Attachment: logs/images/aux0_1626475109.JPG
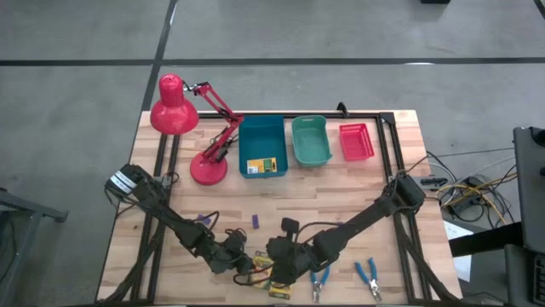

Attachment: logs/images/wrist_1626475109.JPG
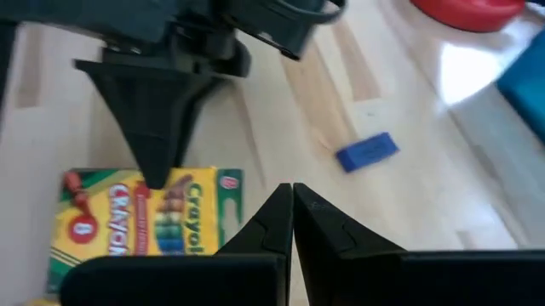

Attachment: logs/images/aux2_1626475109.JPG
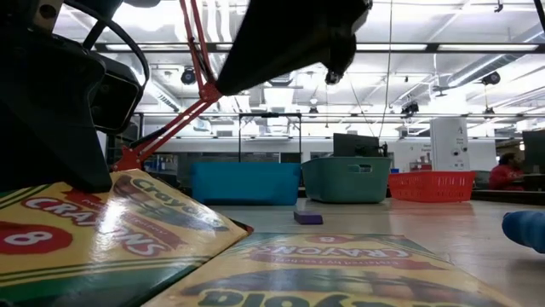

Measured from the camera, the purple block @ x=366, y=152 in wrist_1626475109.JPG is 22.5 cm away.
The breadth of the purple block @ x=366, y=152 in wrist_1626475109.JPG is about 2.0 cm.
